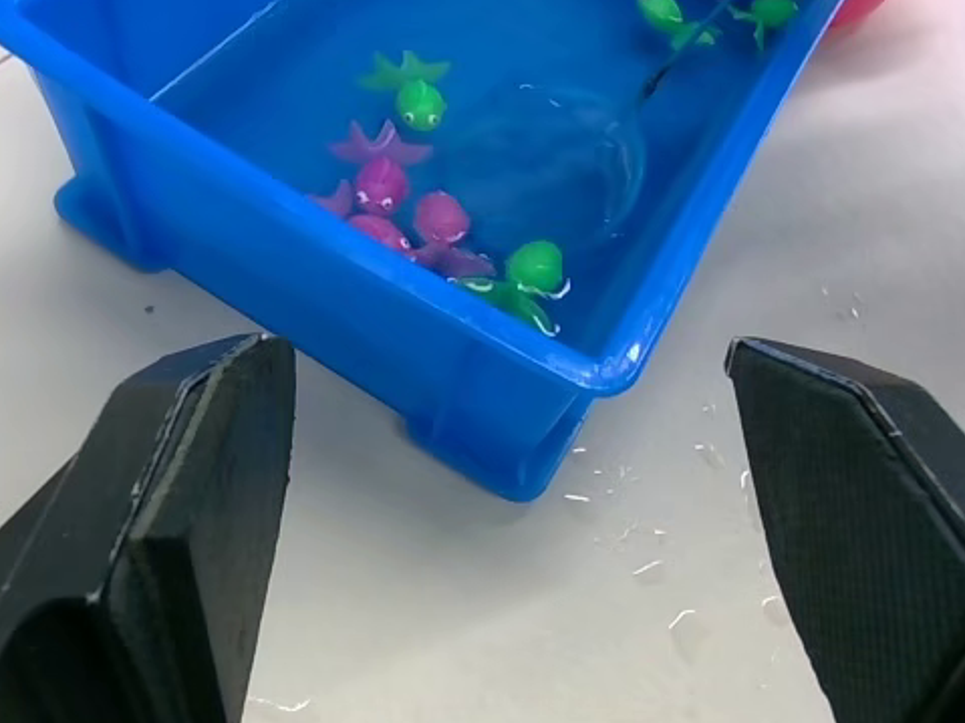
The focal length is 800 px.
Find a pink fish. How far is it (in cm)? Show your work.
Location: (381, 182)
Edges: (357, 175), (404, 199)
Span in pixels = √((404 - 357)² + (199 - 175)²) = 53 px
Physical span ≈ 1.8 cm
Depth = focal length × physical span / span in pixels = 800 × 1.8 / 53 = 27.2 cm
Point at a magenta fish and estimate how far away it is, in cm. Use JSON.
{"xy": [440, 222], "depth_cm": 26.7}
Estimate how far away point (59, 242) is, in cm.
27.0
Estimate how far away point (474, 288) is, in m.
0.252
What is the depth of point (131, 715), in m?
0.062
